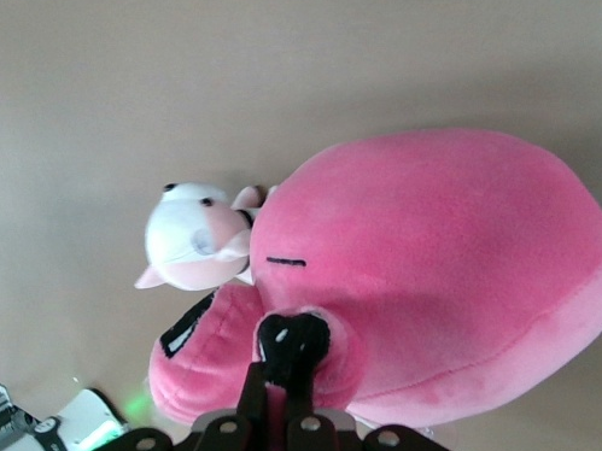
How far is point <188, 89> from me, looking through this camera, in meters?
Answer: 0.595m
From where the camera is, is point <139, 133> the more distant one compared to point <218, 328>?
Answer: yep
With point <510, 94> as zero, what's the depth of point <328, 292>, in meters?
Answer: -0.202m
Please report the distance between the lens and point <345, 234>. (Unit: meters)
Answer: 0.188m
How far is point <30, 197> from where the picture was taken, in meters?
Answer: 0.954m
